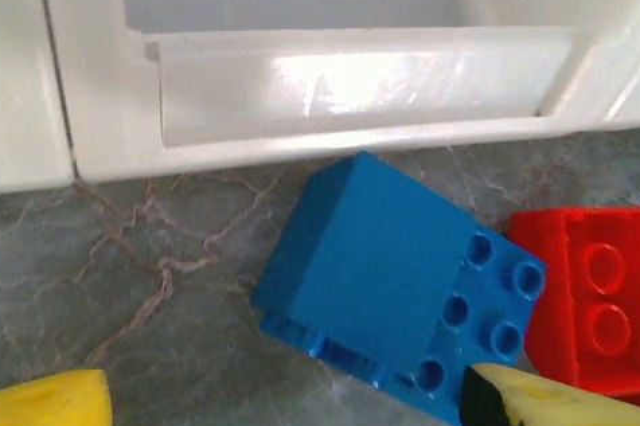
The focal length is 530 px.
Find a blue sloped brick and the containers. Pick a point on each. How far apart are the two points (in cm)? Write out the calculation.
Blue sloped brick: at (377, 265), depth ~ 11.0 cm
Containers: at (348, 90), depth ~ 10.6 cm
Difference in the image plane ~ 3.6 cm
Depth difference = 11.0 - 10.6 = 0.4 cm
Straight-line distance = sqrt(difference in the image plane**2 + depth difference**2) = sqrt(3.6**2 + 0.4**2) = 3.6 cm
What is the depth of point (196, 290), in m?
0.130
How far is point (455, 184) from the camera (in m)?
0.154
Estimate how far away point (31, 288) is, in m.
0.120
